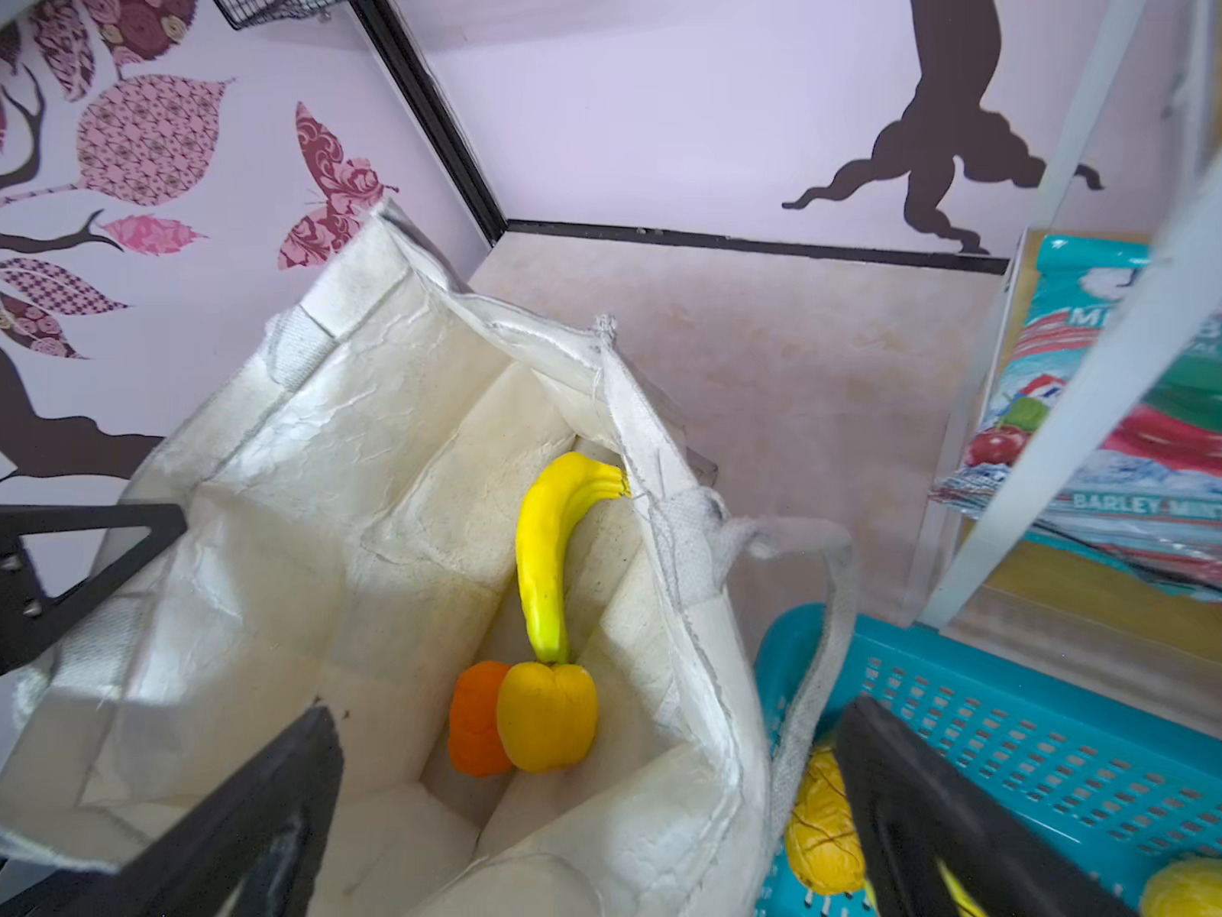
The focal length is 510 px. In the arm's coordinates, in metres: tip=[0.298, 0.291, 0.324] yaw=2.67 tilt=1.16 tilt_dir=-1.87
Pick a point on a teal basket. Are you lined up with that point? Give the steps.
Teal basket: pixel (1131, 791)
Going straight down, the gripper lands at: (717, 799)
Gap right in the picture ≈ 0.168 m
Gap up in the picture ≈ 0.003 m
Picture right, in the arm's axes = (cos(yaw), sin(yaw)) = (cos(2.67), sin(2.67)) = (-0.891, 0.454)
Picture up, in the arm's axes = (-sin(yaw), cos(yaw)) = (-0.454, -0.891)
Move = gap right · picture right + gap up · picture up = 0.168 · (-0.891, 0.454) + 0.003 · (-0.454, -0.891) = (-0.151, 0.074) m
Target = tip + move = (0.298, 0.291) + (-0.151, 0.074) = (0.147, 0.365) m
Length of the move = √((-0.151)² + 0.074²) = 0.168 m
Lined up (within 0.02 m)? 0.168 ≥ 0.02, so no
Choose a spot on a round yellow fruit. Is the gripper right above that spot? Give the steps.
Round yellow fruit: pixel (1197, 886)
Going straight down, the gripper lands at: (717, 799)
Gap right in the picture ≈ 0.178 m
Gap up in the picture ≈ -0.027 m
Picture right, in the arm's axes = (cos(yaw), sin(yaw)) = (cos(2.67), sin(2.67)) = (-0.891, 0.454)
Picture up, in the arm's axes = (-sin(yaw), cos(yaw)) = (-0.454, -0.891)
Move = gap right · picture right + gap up · picture up = 0.178 · (-0.891, 0.454) + (-0.027) · (-0.454, -0.891) = (-0.146, 0.105) m
Target = tip + move = (0.298, 0.291) + (-0.146, 0.105) = (0.152, 0.396) m
Length of the move = √((-0.146)² + 0.105²) = 0.180 m
Lined up (within 0.02 m)? 0.180 ≥ 0.02, so no
